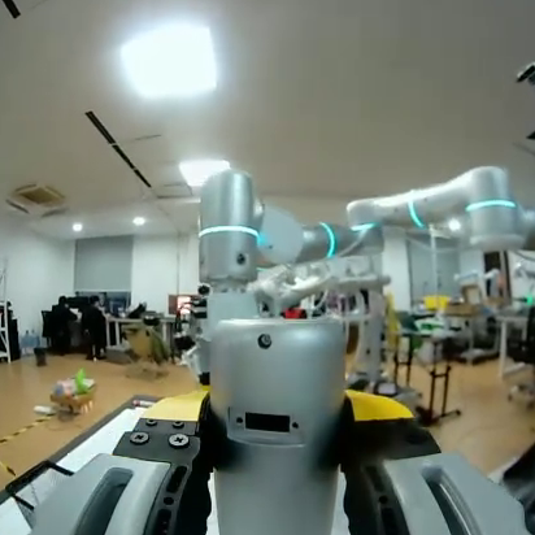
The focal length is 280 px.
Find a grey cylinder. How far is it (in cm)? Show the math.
Pixel: (227, 234)
Opposite edges: (200, 227), (256, 227)
Apparent span = 256 - 200 = 56 px
True span ≈ 8.9 cm
Distance = focal length × true span / apparent span = 280 × 8.9 / 56 = 44.5 cm
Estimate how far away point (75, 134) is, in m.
1.823
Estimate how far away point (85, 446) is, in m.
0.339
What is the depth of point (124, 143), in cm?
221.9
